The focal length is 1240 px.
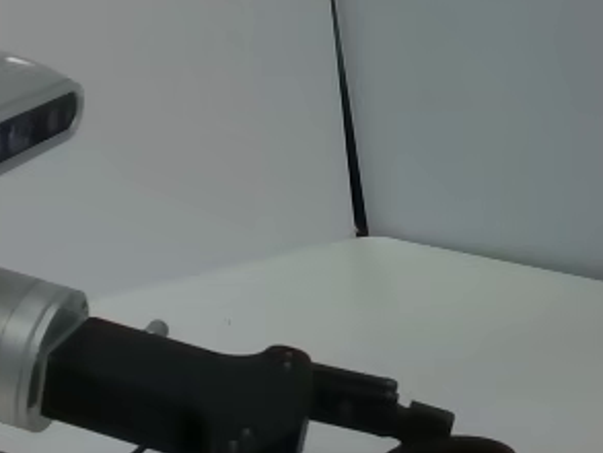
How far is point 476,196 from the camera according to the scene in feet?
2.968

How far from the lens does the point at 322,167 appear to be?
1017 mm

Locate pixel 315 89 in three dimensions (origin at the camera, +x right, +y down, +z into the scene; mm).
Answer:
(12, -111, 1002)

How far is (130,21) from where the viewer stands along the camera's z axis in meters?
0.912

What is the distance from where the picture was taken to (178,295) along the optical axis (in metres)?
0.916

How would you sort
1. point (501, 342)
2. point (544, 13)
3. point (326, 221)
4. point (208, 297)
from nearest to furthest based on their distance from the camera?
point (501, 342) → point (544, 13) → point (208, 297) → point (326, 221)

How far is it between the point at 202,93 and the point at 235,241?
12.1 cm

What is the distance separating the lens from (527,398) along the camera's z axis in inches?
24.16

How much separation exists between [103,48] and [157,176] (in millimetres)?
104

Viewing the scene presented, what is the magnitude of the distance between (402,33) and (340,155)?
131 millimetres

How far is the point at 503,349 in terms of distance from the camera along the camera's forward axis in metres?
0.694

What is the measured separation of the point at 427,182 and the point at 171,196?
195 millimetres

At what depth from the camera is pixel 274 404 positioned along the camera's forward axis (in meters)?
0.454

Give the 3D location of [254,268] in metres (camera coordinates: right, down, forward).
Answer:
(-0.037, 0.033, 0.974)

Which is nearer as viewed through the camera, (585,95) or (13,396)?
(13,396)

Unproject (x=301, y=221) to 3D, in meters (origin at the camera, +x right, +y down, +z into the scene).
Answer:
(0.000, -0.004, 1.014)

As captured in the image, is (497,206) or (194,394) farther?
(497,206)

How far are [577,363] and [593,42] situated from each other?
21.9cm

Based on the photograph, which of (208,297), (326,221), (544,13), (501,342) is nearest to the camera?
(501,342)

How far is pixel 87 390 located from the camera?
458 mm

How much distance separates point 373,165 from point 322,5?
0.444ft

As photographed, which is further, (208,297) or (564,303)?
(208,297)

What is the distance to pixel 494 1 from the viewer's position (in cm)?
83.6
